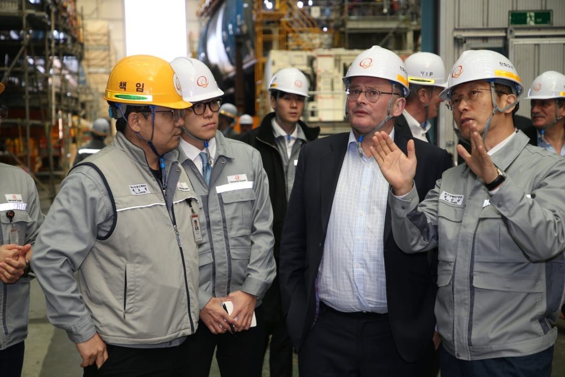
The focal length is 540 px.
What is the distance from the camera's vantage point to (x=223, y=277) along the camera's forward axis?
116 inches

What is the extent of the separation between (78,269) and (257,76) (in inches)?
608

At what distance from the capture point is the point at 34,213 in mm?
2973

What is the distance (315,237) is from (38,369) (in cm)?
349

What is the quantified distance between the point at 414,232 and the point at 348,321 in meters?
0.55

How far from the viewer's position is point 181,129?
3137 millimetres

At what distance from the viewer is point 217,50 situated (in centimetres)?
2247

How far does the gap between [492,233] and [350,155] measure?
86 cm

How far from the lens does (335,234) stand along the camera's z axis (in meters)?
2.65

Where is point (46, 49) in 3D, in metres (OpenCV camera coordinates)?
(-5.96, -3.49, 13.62)

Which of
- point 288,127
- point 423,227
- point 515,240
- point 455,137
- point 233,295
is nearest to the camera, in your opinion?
point 515,240

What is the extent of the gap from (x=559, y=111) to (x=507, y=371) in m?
3.63

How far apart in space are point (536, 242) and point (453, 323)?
535mm

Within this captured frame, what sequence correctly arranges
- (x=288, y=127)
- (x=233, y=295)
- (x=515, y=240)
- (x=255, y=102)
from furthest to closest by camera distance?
(x=255, y=102)
(x=288, y=127)
(x=233, y=295)
(x=515, y=240)

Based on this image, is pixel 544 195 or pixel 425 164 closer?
pixel 544 195

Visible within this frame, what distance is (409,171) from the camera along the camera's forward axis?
7.64ft

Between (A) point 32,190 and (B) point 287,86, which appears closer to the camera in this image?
(A) point 32,190

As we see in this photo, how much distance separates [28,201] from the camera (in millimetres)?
2918

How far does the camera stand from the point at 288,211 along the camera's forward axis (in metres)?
2.87

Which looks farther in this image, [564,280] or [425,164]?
[425,164]

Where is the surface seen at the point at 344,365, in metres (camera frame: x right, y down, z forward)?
(0.30, 0.84, 2.58)

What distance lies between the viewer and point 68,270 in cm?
224

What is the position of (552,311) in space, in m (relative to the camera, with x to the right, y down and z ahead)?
(1.10, 0.50, 2.21)
